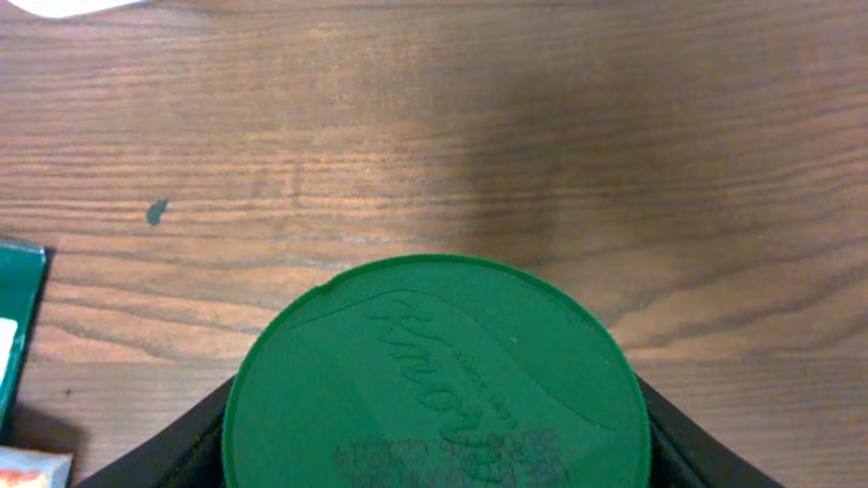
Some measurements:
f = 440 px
How big is the sideways gap from the hand to the green packet at [22, 256], and which way? I need it in centimetres. A rough figure will do. Digits only. Positive means left.
23

How much reach is still needed along the approach axis to get level with the green packet at [22, 256]? I need it in centimetres. A rough figure will do. Digits only.
15

